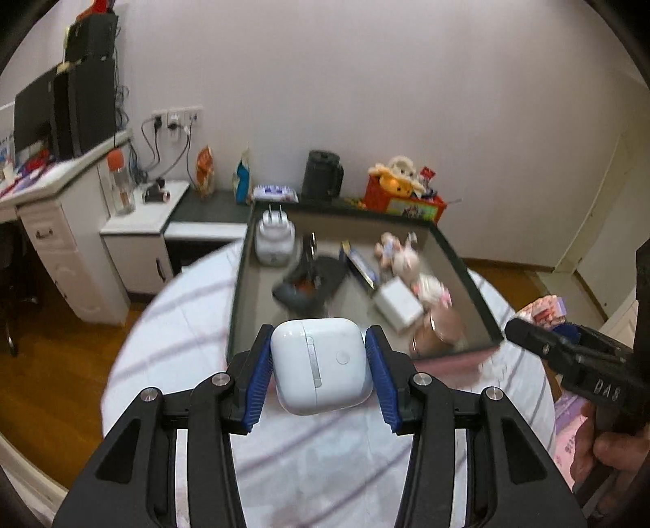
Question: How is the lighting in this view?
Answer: Fairly bright and even indoor light.

Question: Given 30 cm, is the striped bedsheet @ (325, 459) nearer the camera than that?
Answer: yes

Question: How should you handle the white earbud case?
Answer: Grip it gently by its sides and avoid squeezing hard, since its smooth shell could slip or get scratched.

Question: Checking: how far is the white earbud case @ (320, 366) from the spot @ (477, 299) (cm)?
Answer: Straight line: 25.8 cm.

Question: Is the distance from the camera to the spot @ (477, 299) greater than the distance to the rose-gold round tin @ (437, 329)?
Answer: yes

Question: What depth does the camera see the white block @ (396, 305) at (cm)?
Answer: It's 26.7 cm away.

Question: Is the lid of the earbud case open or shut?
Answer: The lid is shut.

